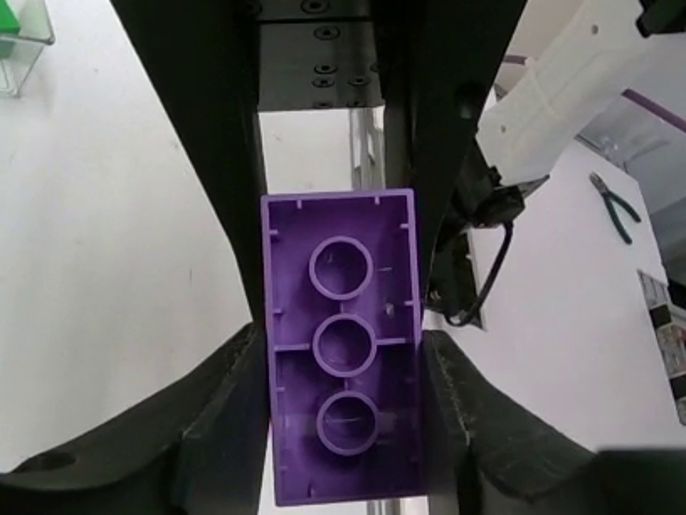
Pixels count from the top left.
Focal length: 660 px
Please give distance of point x=158, y=4 from the purple lego at x=342, y=372.
(1) 0.077m (2) 0.139m
1
How much farther into the scene does point x=34, y=364 lie than point x=143, y=467?
(1) 0.098m (2) 0.178m (3) 0.590m (4) 0.325m
4
Depth comparison between the purple lego at x=342, y=372 and point x=64, y=366: which is farther?
(1) the purple lego at x=342, y=372 (2) point x=64, y=366
2
Which is at less depth: point x=290, y=261 or point x=58, y=122?
(1) point x=58, y=122 (2) point x=290, y=261
2
How far are point x=143, y=467 and point x=290, y=261 from each other?
(1) 0.049m (2) 0.075m
2
Which of point x=644, y=177 and point x=158, y=4 is the camera farther from?
(1) point x=644, y=177 (2) point x=158, y=4
1
Give an estimate of the distance between point x=34, y=364 and point x=64, y=366.
0.017m.
